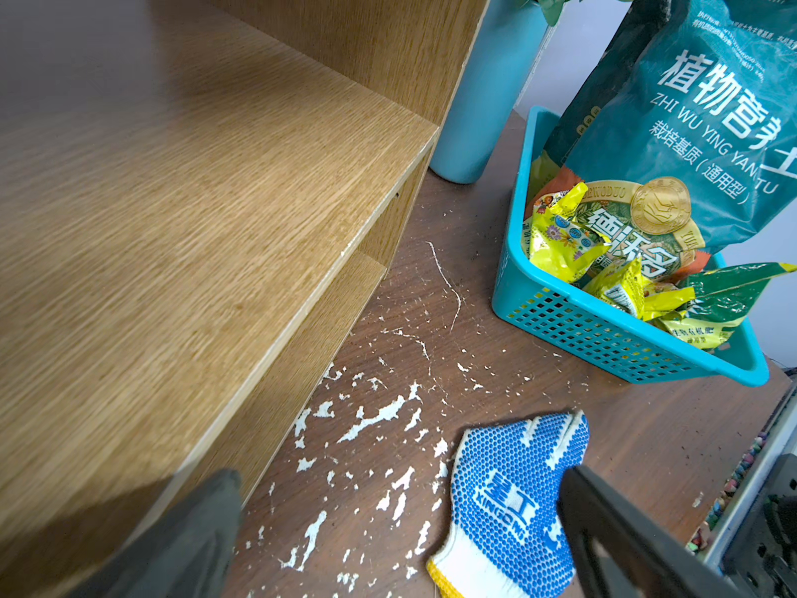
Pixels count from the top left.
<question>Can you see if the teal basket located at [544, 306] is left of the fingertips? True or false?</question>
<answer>False.</answer>
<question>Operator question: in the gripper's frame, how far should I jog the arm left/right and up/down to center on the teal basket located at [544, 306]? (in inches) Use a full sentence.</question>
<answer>Aligning the claw with the teal basket located at [544, 306] in the tool frame takes 5.9 inches to the right and 2.9 inches down.</answer>
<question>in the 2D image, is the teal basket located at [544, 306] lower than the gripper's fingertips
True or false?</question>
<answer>False.</answer>
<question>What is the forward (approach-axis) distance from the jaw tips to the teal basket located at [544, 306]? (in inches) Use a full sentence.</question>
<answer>Along where the gripper points, the separation between its tips and the teal basket located at [544, 306] is 9.1 inches.</answer>
